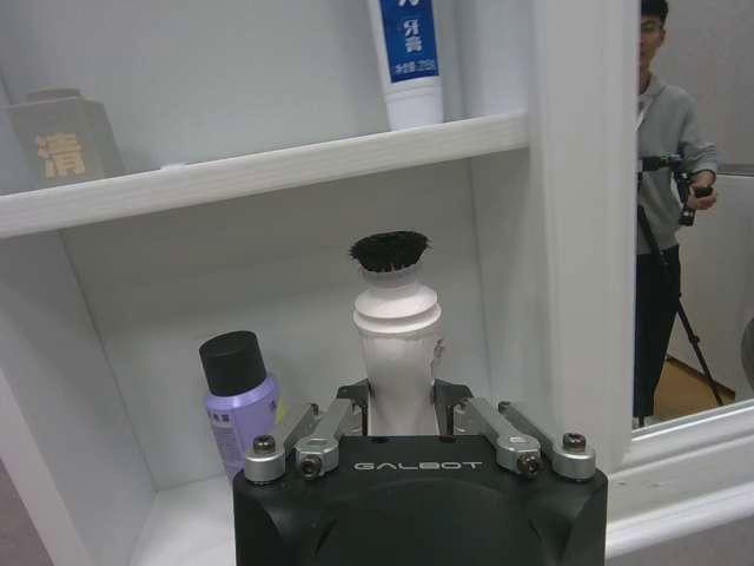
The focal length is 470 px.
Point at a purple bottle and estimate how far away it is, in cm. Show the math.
Pixel: (242, 400)
Edges: (207, 413), (278, 391)
Apparent size = √((278 − 207)² + (413 − 391)²) = 74 px
Actual size ≈ 4.0 cm
Distance from the camera = focal length × actual size / apparent size = 470 × 4.0 / 74 = 25.4 cm
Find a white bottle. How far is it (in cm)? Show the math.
Pixel: (404, 34)
Edges: (379, 65), (438, 57)
Apparent size = √((438 − 379)² + (65 − 57)²) = 60 px
Actual size ≈ 3.0 cm
Distance from the camera = focal length × actual size / apparent size = 470 × 3.0 / 60 = 23.5 cm
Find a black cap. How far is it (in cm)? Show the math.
Pixel: (231, 356)
Edges: (224, 334), (241, 392)
Apparent size = √((241 − 224)² + (392 − 334)²) = 60 px
Actual size ≈ 3.5 cm
Distance from the camera = focal length × actual size / apparent size = 470 × 3.5 / 60 = 27.4 cm
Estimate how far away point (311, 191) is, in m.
0.29
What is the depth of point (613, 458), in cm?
25.8
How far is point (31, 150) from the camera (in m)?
0.20
